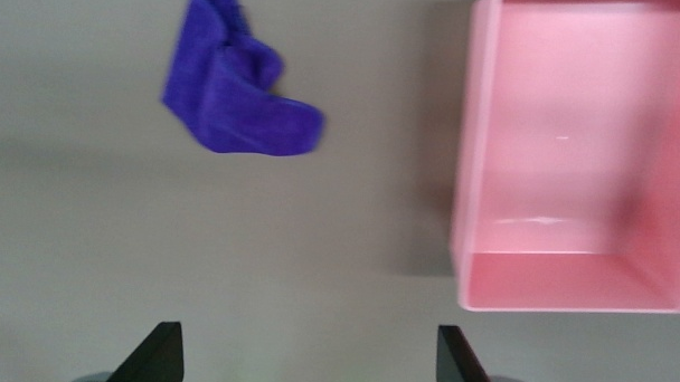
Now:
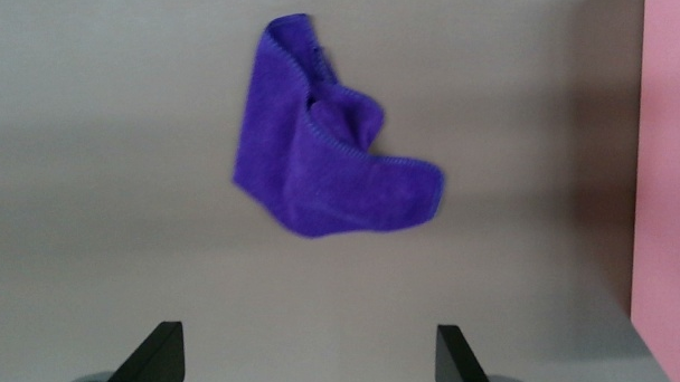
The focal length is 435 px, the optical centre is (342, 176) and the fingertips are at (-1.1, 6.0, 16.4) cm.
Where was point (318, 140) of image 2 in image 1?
[226, 75]
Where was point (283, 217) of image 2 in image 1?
[198, 133]
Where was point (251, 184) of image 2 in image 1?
[175, 105]
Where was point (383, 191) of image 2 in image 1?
[275, 123]
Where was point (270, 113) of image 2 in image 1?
[195, 50]
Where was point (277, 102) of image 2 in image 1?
[201, 42]
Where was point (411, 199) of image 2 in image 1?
[297, 133]
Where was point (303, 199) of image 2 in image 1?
[213, 120]
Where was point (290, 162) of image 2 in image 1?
[206, 91]
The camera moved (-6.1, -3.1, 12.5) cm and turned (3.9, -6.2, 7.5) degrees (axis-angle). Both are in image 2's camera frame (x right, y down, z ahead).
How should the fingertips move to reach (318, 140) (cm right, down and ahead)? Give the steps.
In image 1: (226, 75)
Lens distortion: small
Without the rotation = (226, 75) rotated by (-3.9, 6.2, -7.5) degrees = (266, 120)
Parallax in x = 266 - 318 = -52 px
Pixels from centre = 266 - 342 = -76 px
Depth = (focal length * move right - pixels from centre * move ahead) / parallax = (435 * (-6.1) - (-76) * 12.5) / (-52) = (-2653.5 - (-950)) / (-52) = -1703.5 / (-52) = 32.8 cm
Right of the camera = (x - centre x) * depth / focal length = (318 - 342) * 32.8 / 435 = -1.8 cm
Down from the camera = (y - centre y) * depth / focal length = (140 - 176) * 32.8 / 435 = -2.7 cm
Offset = (right, down, depth) - fingertips = (-1.8, -2.7, 32.8) - (-1.1, 6.0, 16.4) = (-0.7, -8.7, 16.4) cm
Is that point where the fingertips would close? no
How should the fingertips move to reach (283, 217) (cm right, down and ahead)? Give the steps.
In image 1: (198, 133)
Lens distortion: small
Without the rotation = (198, 133) rotated by (-3.9, 6.2, -7.5) degrees = (247, 179)
Parallax in y = 179 - 217 = -38 px
Pixels from centre = 179 - 176 = 3 px
Depth = (focal length * move down - pixels from centre * move ahead) / parallax = (435 * (-3.1) - 3 * 12.5) / (-38) = (-1348.5 - 37.5) / (-38) = -1386 / (-38) = 36.5 cm
Right of the camera = (x - centre x) * depth / focal length = (283 - 342) * 36.5 / 435 = -5.0 cm
Down from the camera = (y - centre y) * depth / focal length = (217 - 176) * 36.5 / 435 = 3.4 cm
Offset = (right, down, depth) - fingertips = (-5.0, 3.4, 36.5) - (-1.1, 6.0, 16.4) = (-3.9, -2.6, 20.1) cm
Is that point where the fingertips would close? no
